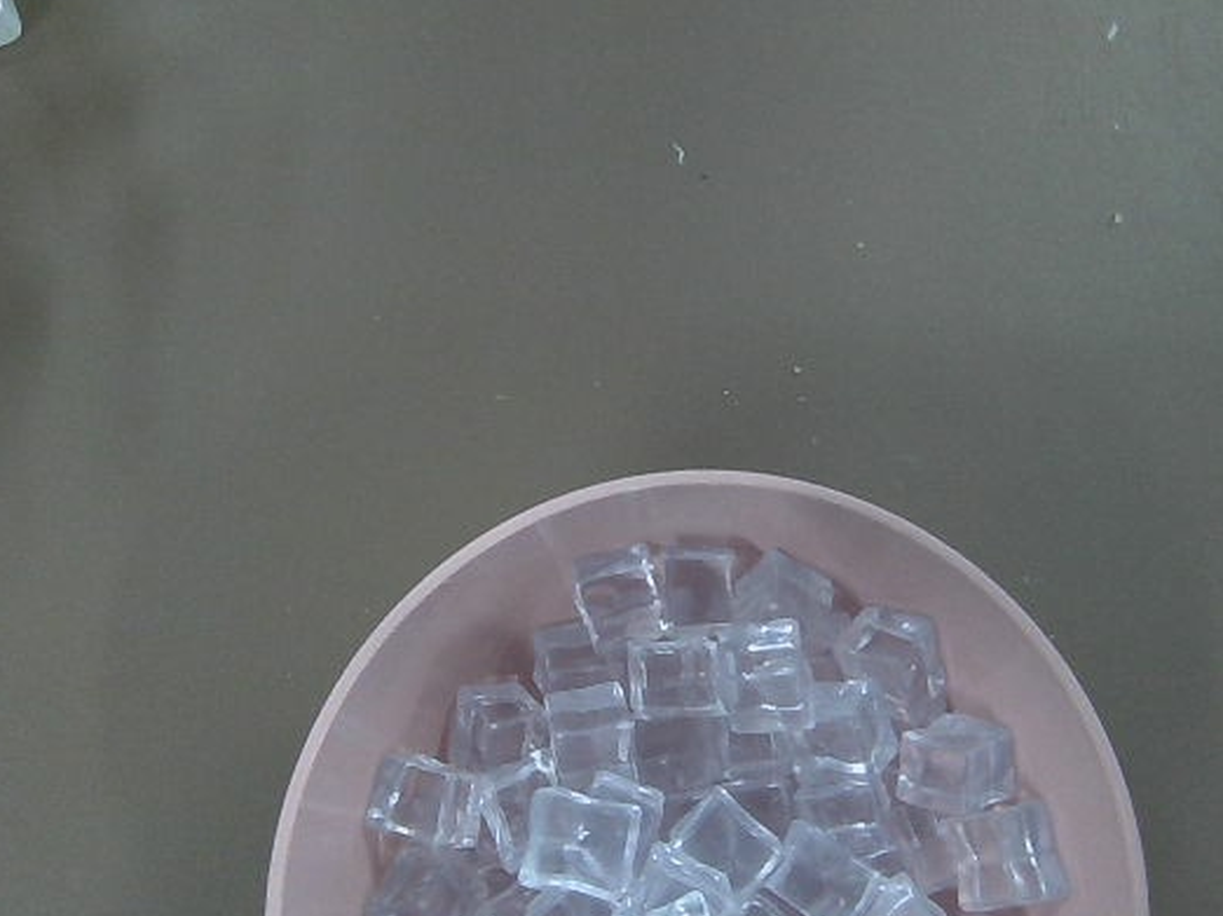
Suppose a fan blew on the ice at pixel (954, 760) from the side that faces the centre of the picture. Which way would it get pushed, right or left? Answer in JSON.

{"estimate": "right"}

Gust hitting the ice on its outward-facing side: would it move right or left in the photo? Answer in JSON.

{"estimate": "left"}

